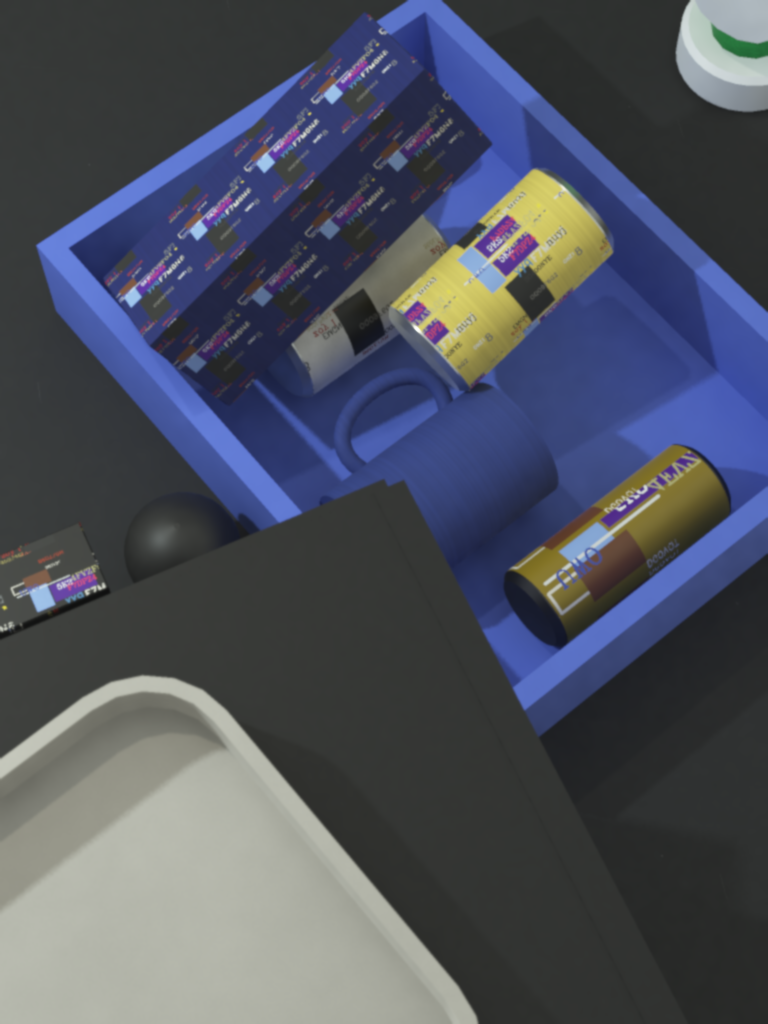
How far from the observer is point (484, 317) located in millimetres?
1096

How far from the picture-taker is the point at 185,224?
1.095m

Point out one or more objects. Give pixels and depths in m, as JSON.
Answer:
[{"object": "mug", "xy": [454, 461], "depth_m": 1.095}, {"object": "can", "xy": [617, 545], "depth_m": 1.100}]

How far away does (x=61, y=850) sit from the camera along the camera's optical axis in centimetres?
62.9

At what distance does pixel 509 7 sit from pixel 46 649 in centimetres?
79.5

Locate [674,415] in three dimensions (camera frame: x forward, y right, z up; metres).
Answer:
(1.193, 0.176, 0.058)

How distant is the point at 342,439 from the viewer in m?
1.117

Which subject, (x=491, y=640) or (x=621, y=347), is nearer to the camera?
(x=491, y=640)

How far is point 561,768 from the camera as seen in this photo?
3.619ft

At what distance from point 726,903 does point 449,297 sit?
36.4cm

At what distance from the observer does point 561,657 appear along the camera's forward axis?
3.448ft

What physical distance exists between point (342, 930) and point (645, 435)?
621 millimetres

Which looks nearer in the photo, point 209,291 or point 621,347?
point 209,291

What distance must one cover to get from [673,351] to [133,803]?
0.661 m

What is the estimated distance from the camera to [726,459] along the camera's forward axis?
1.180 m

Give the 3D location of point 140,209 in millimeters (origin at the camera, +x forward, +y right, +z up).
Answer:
(1182, -146, 181)

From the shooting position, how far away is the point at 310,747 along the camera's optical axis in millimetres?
646
